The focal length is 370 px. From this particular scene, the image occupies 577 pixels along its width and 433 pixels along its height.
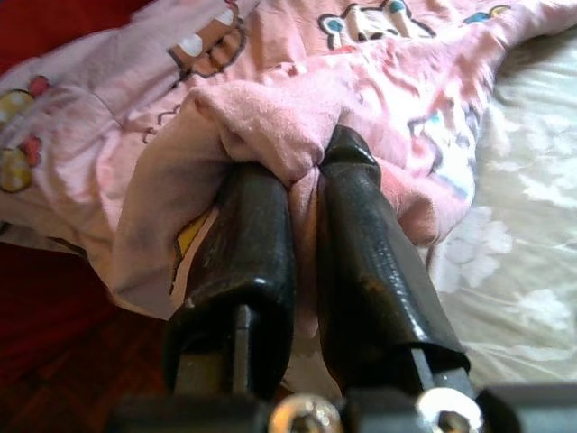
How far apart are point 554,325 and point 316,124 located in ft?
1.329

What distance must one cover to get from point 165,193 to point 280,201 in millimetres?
39

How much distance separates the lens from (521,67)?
1.886ft

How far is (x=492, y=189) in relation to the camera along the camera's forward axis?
0.450m

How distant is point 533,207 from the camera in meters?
0.432

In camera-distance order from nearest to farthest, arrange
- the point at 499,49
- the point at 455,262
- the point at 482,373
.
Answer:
the point at 482,373, the point at 455,262, the point at 499,49

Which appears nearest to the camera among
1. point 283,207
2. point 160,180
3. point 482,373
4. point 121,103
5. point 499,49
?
point 283,207

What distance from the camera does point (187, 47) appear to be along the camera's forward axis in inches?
23.10

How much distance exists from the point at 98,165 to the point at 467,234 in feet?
1.504

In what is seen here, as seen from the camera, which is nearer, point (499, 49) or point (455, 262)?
point (455, 262)

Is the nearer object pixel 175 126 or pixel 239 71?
pixel 175 126

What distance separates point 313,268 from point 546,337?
396mm

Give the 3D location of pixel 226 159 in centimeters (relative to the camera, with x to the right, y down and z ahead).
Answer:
(-1.3, -1.2, 8.0)

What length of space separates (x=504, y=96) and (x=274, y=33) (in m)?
0.377

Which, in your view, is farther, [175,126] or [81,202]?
[81,202]

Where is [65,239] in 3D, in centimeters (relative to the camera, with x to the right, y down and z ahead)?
(-28.3, 3.1, 46.0)

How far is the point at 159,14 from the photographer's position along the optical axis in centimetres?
58.7

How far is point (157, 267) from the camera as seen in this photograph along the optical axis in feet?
0.343

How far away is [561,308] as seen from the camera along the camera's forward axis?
1.205 feet

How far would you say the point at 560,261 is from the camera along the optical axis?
39.5cm

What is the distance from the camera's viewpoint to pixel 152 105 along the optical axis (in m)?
0.459

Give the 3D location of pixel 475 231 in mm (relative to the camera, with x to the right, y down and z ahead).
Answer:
(221, 19, 420)

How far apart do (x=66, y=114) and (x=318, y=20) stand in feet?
1.455
